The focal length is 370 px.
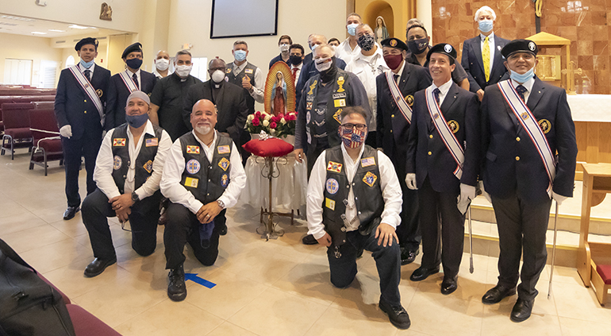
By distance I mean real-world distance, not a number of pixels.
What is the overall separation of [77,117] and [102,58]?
10556 millimetres

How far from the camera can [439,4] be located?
6.28 m

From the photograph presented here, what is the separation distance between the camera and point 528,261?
228cm

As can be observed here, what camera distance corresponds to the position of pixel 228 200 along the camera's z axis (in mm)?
2729

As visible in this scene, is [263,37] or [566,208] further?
[263,37]

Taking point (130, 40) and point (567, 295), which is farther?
point (130, 40)

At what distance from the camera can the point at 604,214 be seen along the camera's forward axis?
3.22 m

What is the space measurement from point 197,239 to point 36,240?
1717mm

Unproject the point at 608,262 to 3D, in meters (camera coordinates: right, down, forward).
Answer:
(2.17, 0.68, 2.62)

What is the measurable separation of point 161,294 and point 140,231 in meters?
0.74

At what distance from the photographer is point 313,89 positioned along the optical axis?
128 inches

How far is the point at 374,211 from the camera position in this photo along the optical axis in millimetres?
2412

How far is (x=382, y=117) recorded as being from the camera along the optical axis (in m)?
3.07

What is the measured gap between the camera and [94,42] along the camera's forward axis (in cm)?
397

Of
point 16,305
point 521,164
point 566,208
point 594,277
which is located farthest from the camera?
point 566,208

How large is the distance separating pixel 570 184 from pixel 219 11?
348 inches

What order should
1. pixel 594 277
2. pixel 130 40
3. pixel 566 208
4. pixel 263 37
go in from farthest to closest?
pixel 130 40
pixel 263 37
pixel 566 208
pixel 594 277

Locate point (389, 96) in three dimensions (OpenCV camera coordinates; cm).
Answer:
(67, -57, 293)

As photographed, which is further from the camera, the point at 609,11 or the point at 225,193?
the point at 609,11

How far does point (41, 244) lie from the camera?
10.9 ft

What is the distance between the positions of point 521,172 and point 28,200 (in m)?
5.35

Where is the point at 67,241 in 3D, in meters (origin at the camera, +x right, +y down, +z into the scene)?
(-2.20, 0.68, 3.37)

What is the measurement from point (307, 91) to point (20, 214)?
3489 mm
